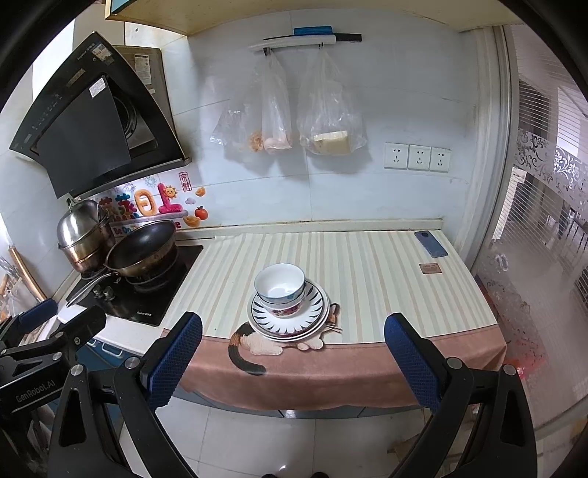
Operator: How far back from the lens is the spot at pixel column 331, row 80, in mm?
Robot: 479 millimeters, roughly.
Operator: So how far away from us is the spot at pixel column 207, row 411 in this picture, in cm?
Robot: Close to 95.1 centimeters.
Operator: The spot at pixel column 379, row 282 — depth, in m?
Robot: Looks like 0.620 meters.
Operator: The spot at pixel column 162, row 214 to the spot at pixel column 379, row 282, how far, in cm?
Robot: 90.0 centimeters or so.
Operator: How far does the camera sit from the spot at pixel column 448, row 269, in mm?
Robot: 612 millimeters, roughly.
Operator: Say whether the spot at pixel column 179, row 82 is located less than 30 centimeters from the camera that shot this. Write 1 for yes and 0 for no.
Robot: 0
